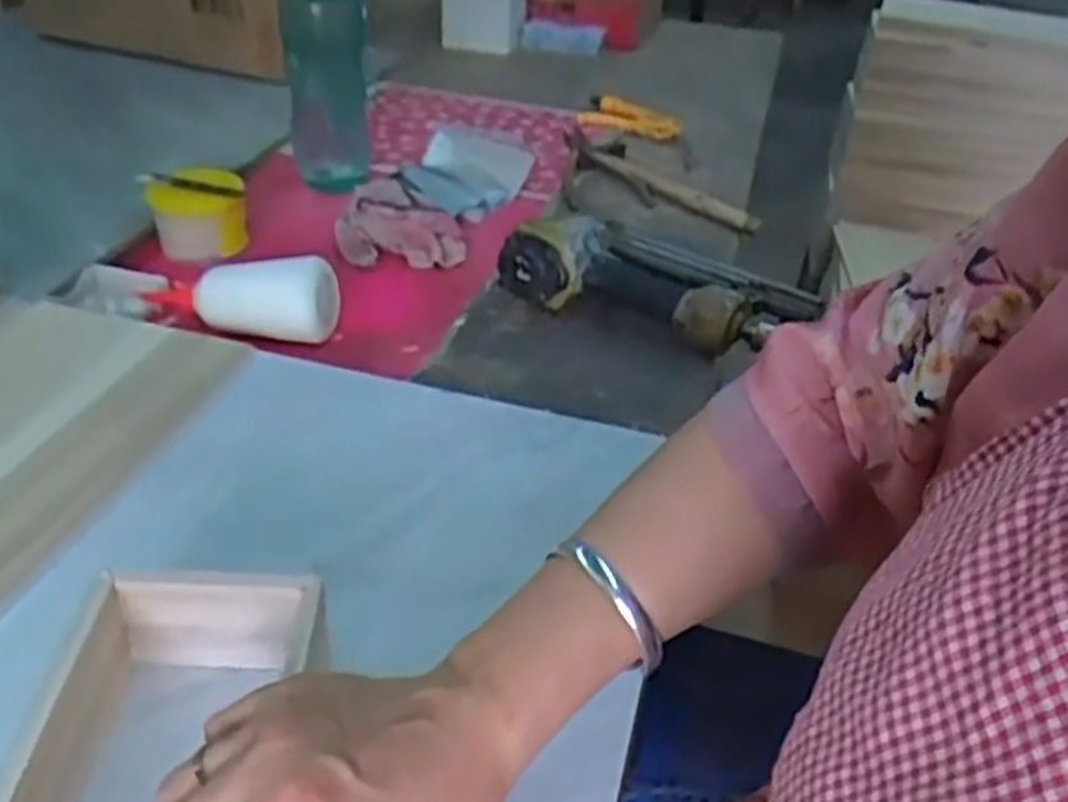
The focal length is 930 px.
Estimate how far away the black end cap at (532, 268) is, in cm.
75.6
